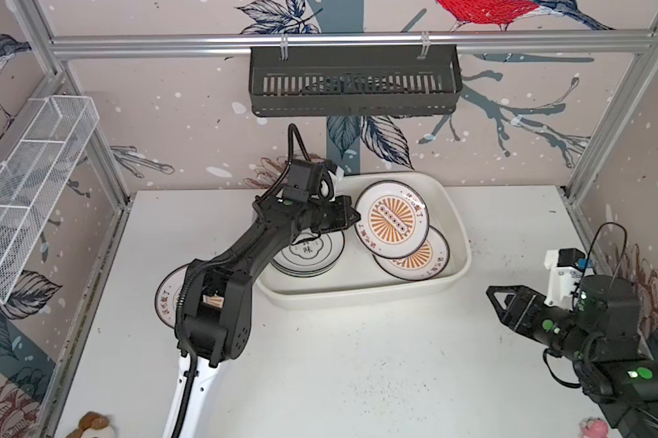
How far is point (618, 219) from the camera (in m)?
1.10
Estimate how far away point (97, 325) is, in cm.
100.5
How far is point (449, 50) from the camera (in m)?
0.93
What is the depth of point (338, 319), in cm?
99.8
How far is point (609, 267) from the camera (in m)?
1.13
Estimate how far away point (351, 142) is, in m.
1.17
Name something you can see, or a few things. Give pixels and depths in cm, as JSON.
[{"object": "black hanging wire shelf", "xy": [323, 80], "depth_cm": 108.0}, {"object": "pink small toy figure", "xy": [594, 431], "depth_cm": 83.3}]
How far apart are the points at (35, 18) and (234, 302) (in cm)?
69.4
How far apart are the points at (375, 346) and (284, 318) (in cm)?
19.6
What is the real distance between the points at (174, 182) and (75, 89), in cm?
31.9
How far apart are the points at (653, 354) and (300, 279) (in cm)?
75.3
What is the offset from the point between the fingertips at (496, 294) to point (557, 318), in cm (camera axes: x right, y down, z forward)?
4.0, 1.9, -12.2
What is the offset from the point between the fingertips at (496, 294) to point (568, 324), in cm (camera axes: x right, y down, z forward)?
5.0, 2.5, -13.4
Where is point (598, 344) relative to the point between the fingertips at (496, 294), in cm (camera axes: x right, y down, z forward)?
4.8, 3.5, -20.8
